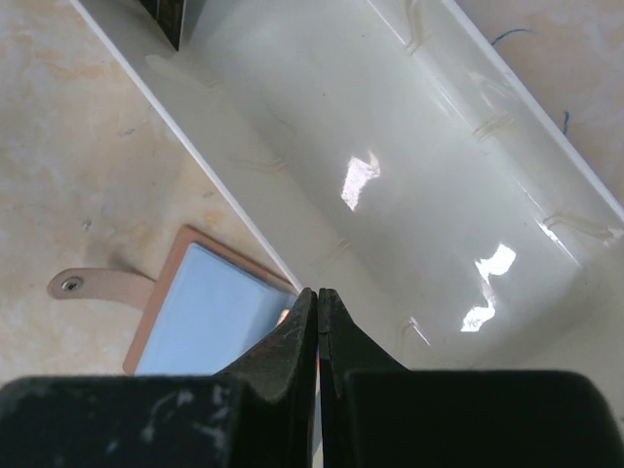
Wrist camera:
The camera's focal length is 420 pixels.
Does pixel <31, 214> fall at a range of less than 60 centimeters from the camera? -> Yes.
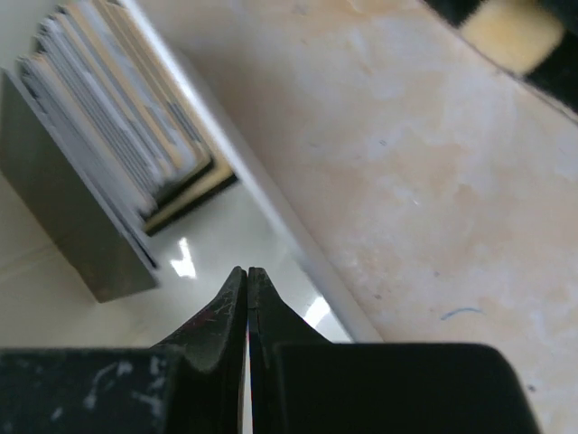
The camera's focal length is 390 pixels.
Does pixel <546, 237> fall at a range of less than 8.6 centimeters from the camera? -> No.
